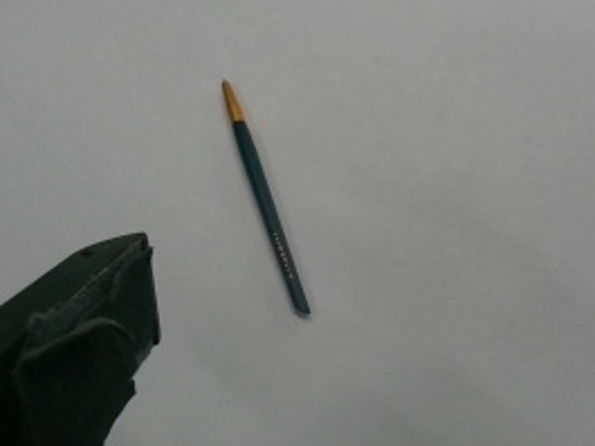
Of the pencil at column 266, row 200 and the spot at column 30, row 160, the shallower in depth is the pencil at column 266, row 200.
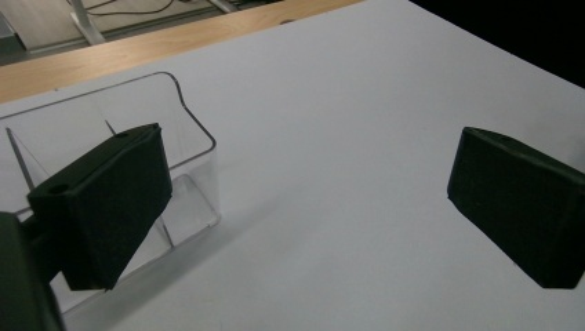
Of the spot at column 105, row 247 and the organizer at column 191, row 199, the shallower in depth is the spot at column 105, row 247.
